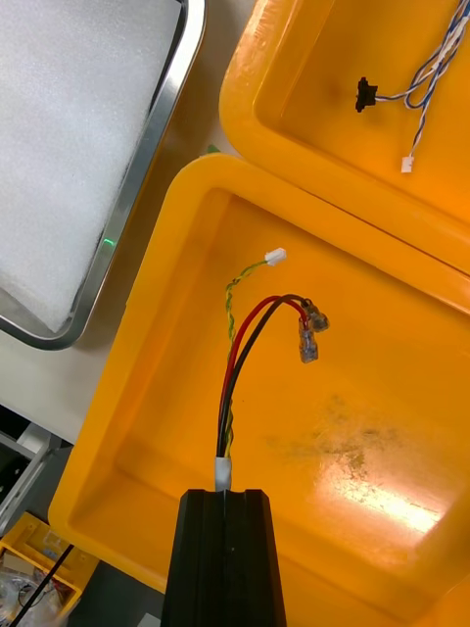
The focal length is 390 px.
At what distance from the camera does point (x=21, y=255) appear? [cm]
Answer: Approximately 28.1 cm.
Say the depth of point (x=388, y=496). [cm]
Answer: Approximately 29.8 cm.
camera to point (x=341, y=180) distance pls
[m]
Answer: Approximately 0.165 m.
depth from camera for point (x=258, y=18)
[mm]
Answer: Approximately 149 mm.
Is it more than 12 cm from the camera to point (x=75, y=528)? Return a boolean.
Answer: True
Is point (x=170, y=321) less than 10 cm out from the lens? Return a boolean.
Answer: False
